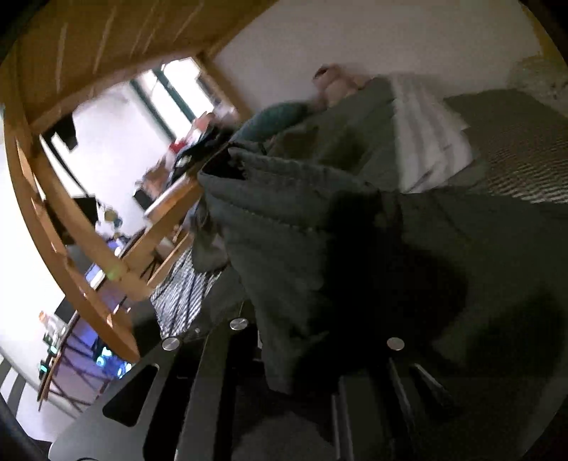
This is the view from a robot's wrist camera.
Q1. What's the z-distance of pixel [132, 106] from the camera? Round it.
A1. 153 centimeters.

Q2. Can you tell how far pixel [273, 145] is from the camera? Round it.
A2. 52 centimeters.

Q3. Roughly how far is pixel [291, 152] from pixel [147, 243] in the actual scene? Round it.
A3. 78 centimeters.

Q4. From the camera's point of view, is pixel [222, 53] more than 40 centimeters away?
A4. Yes.

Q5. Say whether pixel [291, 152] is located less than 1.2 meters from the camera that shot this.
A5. Yes.

